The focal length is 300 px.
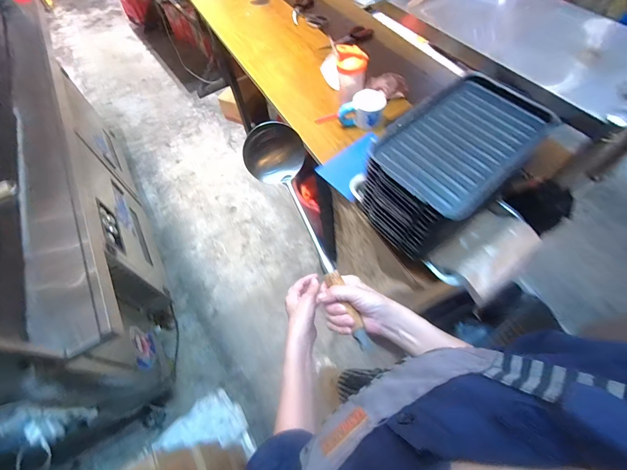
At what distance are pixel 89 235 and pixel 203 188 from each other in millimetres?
947

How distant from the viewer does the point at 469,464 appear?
0.189 m

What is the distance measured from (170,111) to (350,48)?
1.546 metres

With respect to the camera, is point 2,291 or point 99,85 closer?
point 2,291

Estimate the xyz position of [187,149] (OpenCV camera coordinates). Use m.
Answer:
(-0.751, -0.515, 1.819)

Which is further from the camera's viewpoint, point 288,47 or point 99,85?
point 99,85

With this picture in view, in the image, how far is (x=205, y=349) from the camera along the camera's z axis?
51.69 inches

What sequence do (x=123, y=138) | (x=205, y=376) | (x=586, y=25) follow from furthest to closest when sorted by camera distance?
(x=123, y=138) > (x=205, y=376) > (x=586, y=25)

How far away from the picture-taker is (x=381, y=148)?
565 millimetres

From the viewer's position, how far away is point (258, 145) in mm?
468

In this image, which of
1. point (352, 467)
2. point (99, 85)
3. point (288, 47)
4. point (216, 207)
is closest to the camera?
point (352, 467)

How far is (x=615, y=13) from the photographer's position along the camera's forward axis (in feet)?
3.914

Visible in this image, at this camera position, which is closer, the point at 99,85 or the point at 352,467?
the point at 352,467

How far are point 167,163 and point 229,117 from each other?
0.463 metres

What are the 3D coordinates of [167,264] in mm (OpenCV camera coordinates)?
(-709, 144, 1478)

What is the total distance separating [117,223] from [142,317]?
376mm

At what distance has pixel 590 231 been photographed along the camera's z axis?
129.6 centimetres

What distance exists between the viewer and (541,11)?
0.740 m

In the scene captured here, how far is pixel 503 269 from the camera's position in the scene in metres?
0.622

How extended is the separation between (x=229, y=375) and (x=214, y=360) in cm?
10.4

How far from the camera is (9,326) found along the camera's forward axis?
63.7cm

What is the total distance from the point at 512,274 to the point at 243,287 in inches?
43.47

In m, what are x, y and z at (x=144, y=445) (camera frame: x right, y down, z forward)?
(-0.634, 0.791, 1.140)
